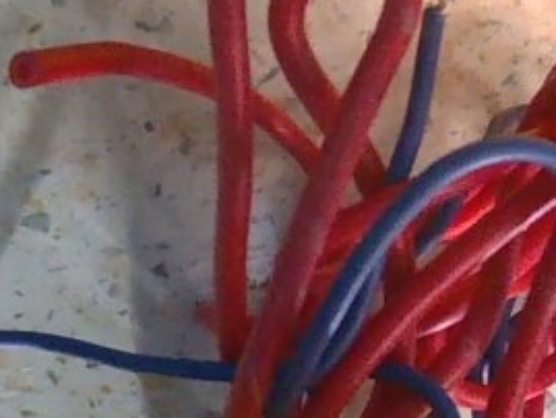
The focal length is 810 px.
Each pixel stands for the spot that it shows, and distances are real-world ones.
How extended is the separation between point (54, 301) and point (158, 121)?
0.076 ft

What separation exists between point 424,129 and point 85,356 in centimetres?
4.7

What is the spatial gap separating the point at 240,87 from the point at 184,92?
0.017 m

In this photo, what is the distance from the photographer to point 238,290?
84 mm

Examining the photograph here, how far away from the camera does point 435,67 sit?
9.8cm

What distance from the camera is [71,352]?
0.089 metres

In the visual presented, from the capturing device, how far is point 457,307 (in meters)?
0.084

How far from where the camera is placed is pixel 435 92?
10.2cm

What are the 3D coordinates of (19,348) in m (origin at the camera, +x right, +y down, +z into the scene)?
(-0.029, 0.015, 0.087)

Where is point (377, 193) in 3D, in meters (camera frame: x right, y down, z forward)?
(0.010, -0.002, 0.086)

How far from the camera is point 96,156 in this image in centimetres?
8.8

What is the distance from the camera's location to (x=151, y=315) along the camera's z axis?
9.3 centimetres

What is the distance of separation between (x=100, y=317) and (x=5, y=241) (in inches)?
0.54

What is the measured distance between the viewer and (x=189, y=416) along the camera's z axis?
96 millimetres

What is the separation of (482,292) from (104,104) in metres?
0.044

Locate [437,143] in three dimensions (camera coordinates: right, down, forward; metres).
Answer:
(0.020, -0.008, 0.103)

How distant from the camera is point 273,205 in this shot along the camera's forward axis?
0.096m

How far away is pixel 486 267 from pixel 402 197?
15 mm

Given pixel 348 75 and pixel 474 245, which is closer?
pixel 474 245

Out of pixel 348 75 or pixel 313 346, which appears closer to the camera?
pixel 313 346
